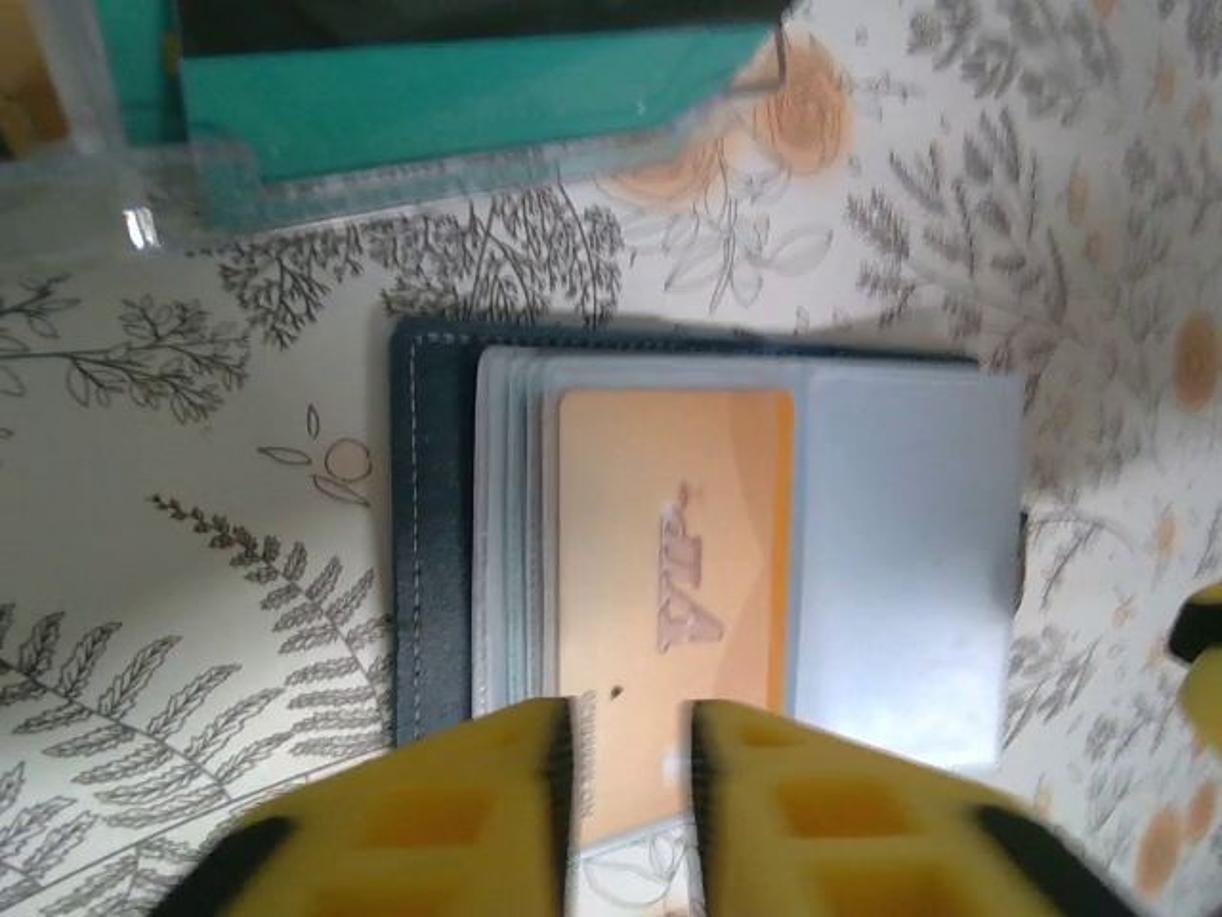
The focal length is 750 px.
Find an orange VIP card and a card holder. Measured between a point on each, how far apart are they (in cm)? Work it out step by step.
Orange VIP card: pixel (673, 478), depth ≈ 14.5 cm
Card holder: pixel (434, 354), depth ≈ 12.7 cm
Offset across the image ≈ 4.7 cm
Depth offset = 14.5 - 12.7 = 1.8 cm
Distance = √(offset across the image² + depth offset²) = √(4.7² + 1.8²) = 5.0 cm
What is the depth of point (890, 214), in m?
0.186
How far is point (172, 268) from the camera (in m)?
0.107
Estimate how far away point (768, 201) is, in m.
0.164
